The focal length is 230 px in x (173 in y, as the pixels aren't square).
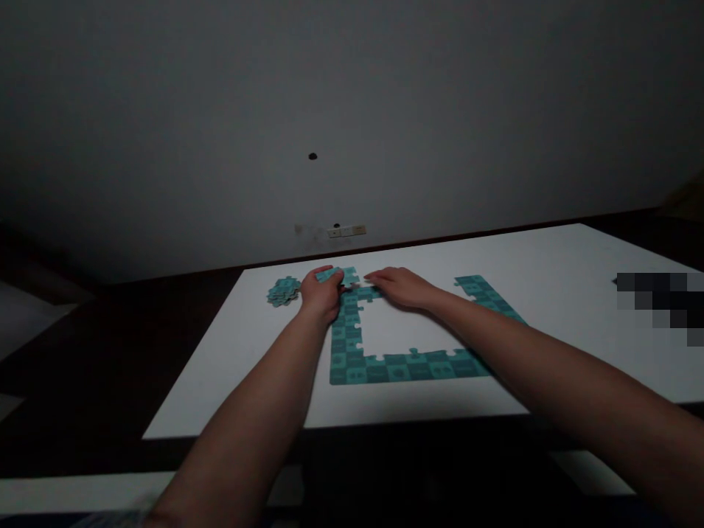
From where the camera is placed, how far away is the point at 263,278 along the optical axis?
2.030ft

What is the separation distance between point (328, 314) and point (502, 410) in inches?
10.80

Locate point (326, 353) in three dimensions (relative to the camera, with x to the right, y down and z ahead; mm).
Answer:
(-42, 192, 372)

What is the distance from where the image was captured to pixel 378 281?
0.431 meters

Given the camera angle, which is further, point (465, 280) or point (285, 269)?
point (285, 269)

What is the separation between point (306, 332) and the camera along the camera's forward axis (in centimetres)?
35.2

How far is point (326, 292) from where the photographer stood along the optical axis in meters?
0.404

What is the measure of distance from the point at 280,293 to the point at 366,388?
0.278m

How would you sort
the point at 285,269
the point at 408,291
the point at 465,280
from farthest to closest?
the point at 285,269
the point at 465,280
the point at 408,291

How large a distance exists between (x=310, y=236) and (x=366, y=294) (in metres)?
1.181

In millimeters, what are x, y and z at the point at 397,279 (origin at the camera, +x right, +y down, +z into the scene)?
(76, 34, 392)

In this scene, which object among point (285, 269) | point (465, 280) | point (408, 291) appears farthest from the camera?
point (285, 269)

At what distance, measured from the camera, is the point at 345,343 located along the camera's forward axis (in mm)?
383

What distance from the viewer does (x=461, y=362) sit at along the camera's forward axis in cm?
32.8

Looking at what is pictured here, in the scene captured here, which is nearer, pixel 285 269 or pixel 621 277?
pixel 621 277

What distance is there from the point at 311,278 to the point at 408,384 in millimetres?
277

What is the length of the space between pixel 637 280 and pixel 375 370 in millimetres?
474

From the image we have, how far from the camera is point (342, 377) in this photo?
333 mm

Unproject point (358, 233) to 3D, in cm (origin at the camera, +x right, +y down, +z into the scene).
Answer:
(4.1, -27.5, 153.0)

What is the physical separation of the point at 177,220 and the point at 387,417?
1.890 meters

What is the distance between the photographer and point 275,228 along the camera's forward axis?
153.3 cm

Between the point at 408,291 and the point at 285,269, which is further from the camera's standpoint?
the point at 285,269

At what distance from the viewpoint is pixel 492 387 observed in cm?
29.8
